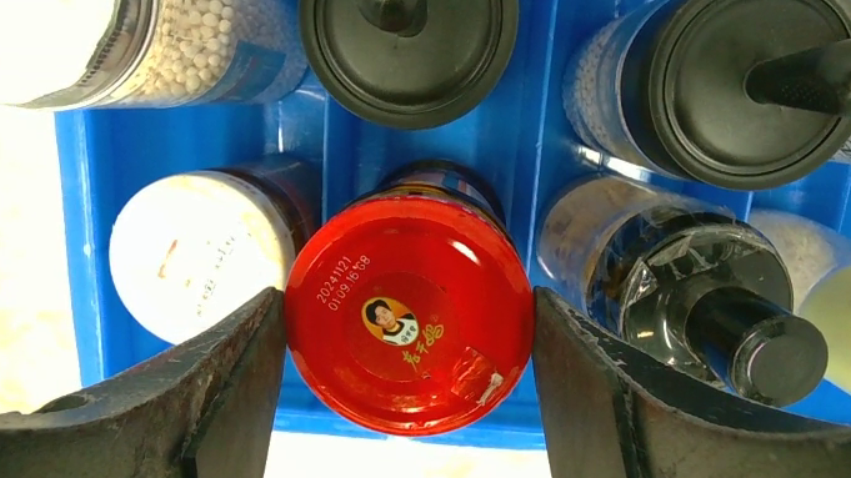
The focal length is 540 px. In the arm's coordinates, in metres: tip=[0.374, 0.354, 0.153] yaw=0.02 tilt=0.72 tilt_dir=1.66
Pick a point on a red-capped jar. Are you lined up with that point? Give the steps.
Red-capped jar: at (409, 293)
Going straight down, the gripper lands at: (412, 297)
Offset right in the image ≈ 0.001 m
Offset up in the image ≈ 0.008 m
Image right, in the arm's axes = (cos(yaw), sin(yaw)) = (cos(0.02), sin(0.02)) = (1.000, 0.020)
Image up, in the arm's axes = (-sin(yaw), cos(yaw)) = (-0.020, 1.000)
Move = offset right * image right + offset up * image up = 0.001 * (1.000, 0.020) + 0.008 * (-0.020, 1.000) = (0.001, 0.008) m
New position = tip + move = (0.374, 0.354) + (0.001, 0.008) = (0.375, 0.362) m
Length of the move = sqrt(0.001^2 + 0.008^2) = 0.008 m
Lined up (within 0.02 m)? 0.008 < 0.02, so yes
